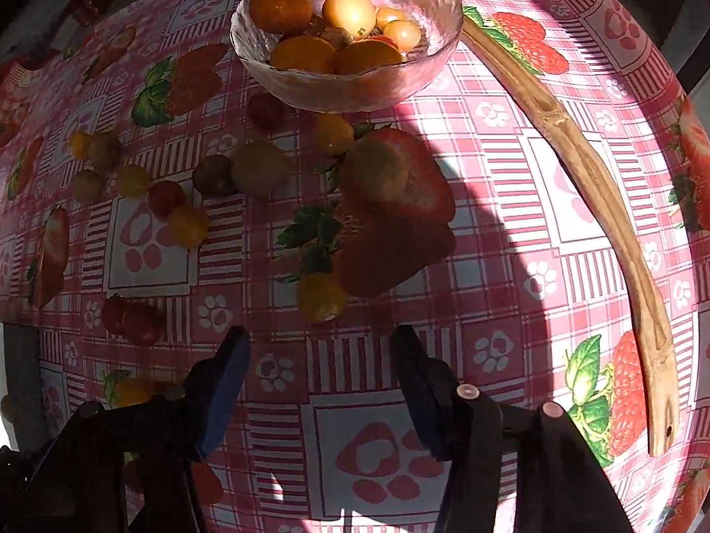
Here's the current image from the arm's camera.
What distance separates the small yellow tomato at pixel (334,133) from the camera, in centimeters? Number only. 13.6
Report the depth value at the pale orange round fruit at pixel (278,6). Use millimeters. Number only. 126
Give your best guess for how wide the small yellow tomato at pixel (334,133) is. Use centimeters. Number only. 1.8
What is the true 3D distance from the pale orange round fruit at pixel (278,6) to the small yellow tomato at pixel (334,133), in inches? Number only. 3.3
